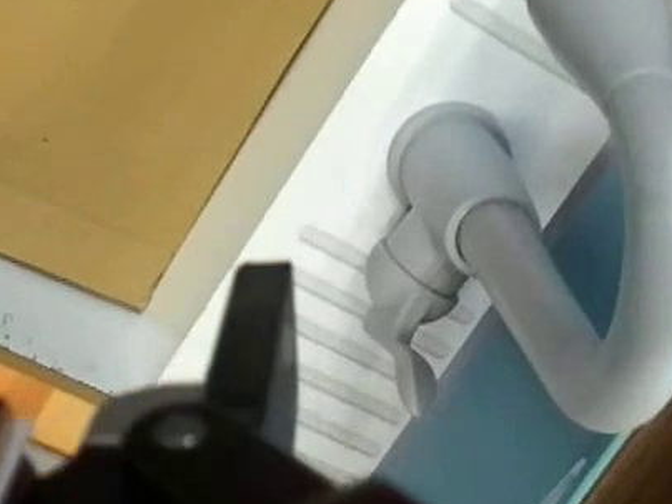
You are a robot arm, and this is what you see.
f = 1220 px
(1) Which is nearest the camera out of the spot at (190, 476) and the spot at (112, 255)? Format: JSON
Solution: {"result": "spot at (190, 476)"}
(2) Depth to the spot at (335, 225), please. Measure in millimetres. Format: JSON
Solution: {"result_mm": 488}
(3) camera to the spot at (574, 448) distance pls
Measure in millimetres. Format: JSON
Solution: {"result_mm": 368}
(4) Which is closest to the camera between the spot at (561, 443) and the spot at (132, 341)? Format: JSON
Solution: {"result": "spot at (561, 443)"}
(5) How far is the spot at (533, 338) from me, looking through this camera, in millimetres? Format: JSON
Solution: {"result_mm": 343}
